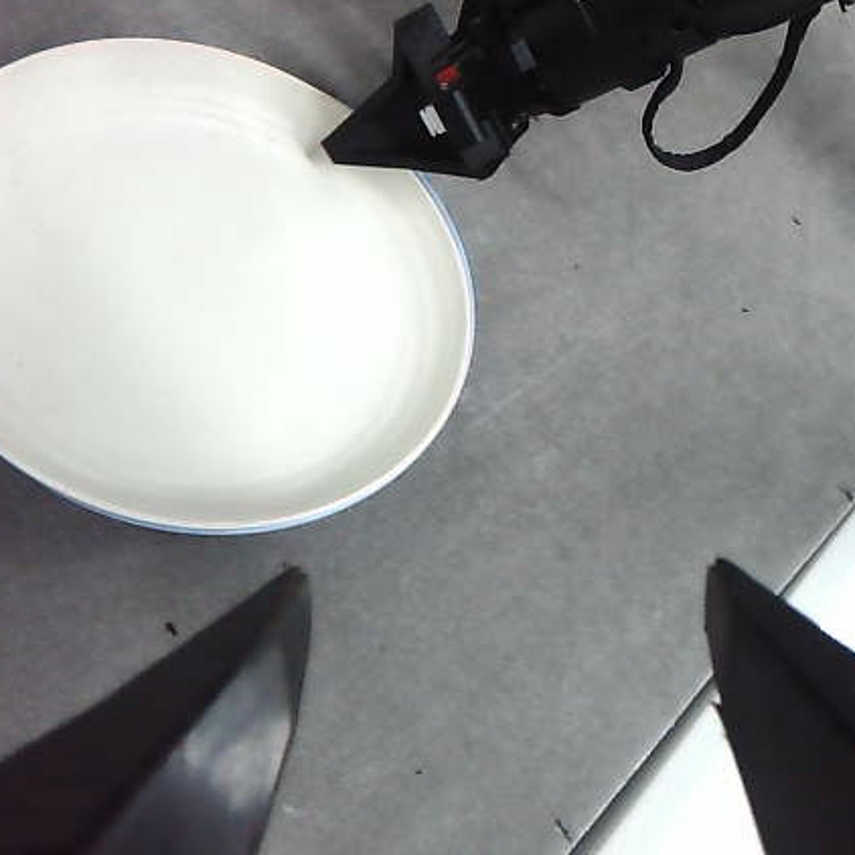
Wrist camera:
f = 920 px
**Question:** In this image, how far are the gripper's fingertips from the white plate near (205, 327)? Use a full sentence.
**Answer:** The distance from the fingertips to the white plate is 26.5 centimetres.

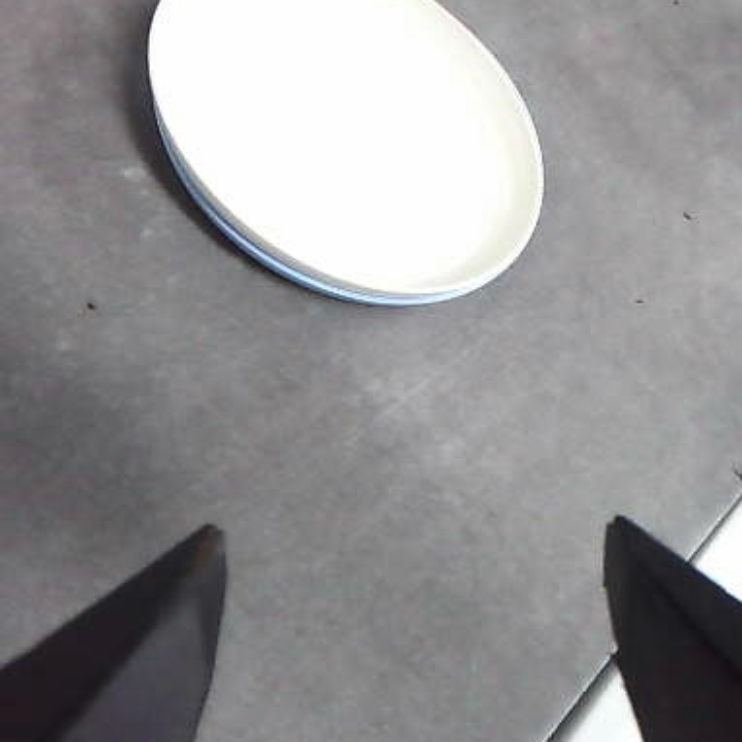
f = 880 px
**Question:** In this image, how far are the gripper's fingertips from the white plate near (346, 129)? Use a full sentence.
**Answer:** The distance from the fingertips to the white plate near (346, 129) is 35.9 centimetres.

